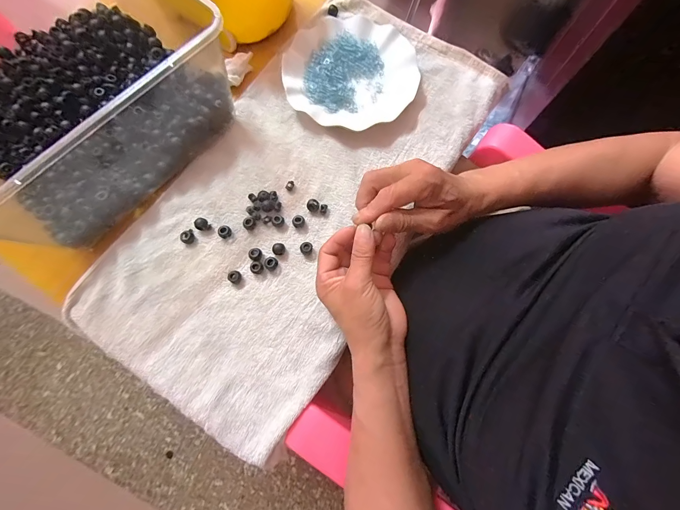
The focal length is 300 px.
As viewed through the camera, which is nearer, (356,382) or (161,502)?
(356,382)

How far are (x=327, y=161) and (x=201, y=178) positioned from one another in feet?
0.541

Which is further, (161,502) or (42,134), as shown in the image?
(161,502)

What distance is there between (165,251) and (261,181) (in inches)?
5.74

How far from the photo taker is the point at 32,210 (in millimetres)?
349

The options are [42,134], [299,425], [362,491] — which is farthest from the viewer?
[42,134]

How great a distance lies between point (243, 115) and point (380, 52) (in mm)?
215

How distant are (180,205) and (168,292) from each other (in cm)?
11.1

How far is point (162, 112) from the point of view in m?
0.385

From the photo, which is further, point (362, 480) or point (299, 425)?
point (299, 425)

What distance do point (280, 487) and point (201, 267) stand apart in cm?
66.8

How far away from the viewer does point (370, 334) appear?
0.903 ft

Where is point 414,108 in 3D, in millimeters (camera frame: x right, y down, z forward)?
(101, -198, 411)

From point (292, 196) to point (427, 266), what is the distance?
189mm

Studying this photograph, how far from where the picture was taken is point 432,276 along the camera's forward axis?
1.058 feet

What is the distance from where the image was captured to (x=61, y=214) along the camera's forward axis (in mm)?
348

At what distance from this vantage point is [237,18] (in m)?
0.402

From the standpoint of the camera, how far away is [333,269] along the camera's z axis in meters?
0.319

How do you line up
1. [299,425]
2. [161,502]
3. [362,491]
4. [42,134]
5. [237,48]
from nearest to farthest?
[362,491] → [299,425] → [42,134] → [237,48] → [161,502]

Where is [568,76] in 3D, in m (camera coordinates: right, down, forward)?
(0.607, -0.476, 0.807)

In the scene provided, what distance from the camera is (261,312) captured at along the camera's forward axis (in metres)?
0.351

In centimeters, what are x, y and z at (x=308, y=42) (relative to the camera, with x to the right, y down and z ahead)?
(-4.5, -30.1, 42.9)

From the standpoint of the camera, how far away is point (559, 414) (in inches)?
7.18
